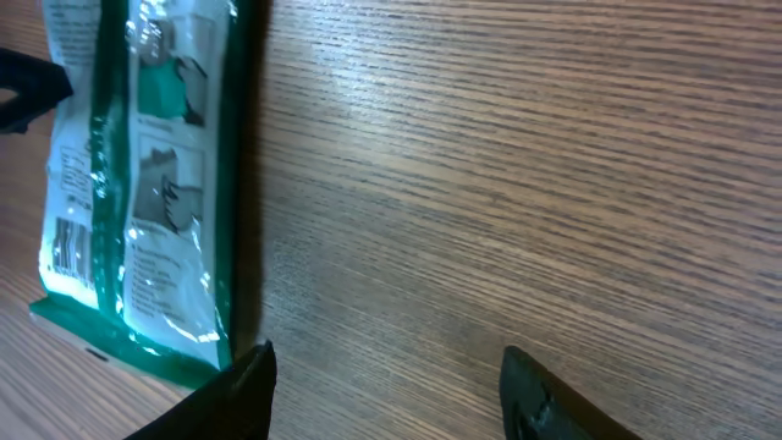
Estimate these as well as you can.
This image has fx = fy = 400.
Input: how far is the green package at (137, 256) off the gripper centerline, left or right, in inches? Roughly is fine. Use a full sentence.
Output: Compared with the fingertips, the green package at (137, 256) sits off to the side by 4 in left.
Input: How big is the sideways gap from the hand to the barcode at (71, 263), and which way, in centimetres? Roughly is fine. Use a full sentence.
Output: With respect to the gripper tips, the lateral displacement of the barcode at (71, 263) is 16 cm left.
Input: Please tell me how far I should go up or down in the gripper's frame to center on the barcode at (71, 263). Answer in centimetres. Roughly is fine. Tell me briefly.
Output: Move 3 cm down.
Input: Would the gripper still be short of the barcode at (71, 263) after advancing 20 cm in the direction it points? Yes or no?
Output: no
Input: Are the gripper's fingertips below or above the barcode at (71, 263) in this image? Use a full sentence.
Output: In the image, the gripper's fingertips are below the barcode at (71, 263).
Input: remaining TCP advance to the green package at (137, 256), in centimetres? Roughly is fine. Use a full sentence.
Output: The forward offset of the green package at (137, 256) from the gripper's fingertips along the gripper's pointing direction is 8 cm.
